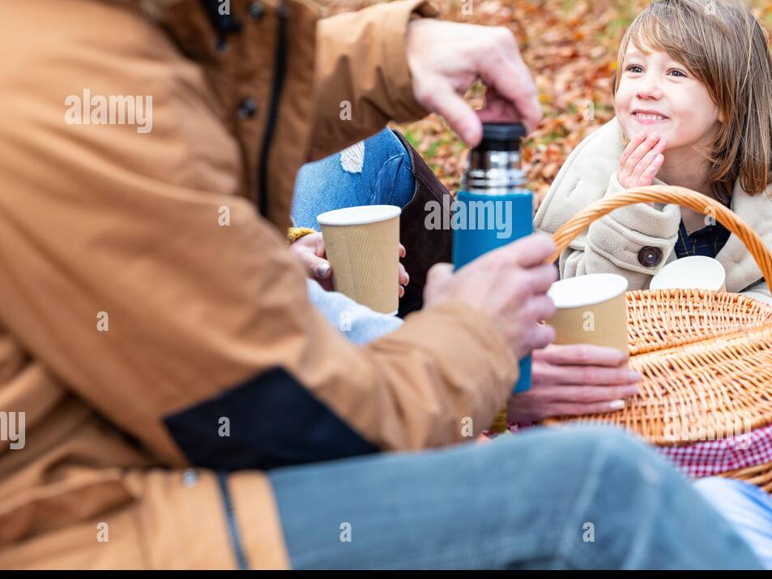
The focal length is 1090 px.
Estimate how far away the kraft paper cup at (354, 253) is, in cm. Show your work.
Opposite edges: (383, 205), (383, 314)
Physical size ≈ 24.7 cm
Apparent size = 314 − 205 = 109 px
Distance from the camera = focal length × physical size ÷ apparent size = 1090 × 24.7 ÷ 109 = 247.0 cm
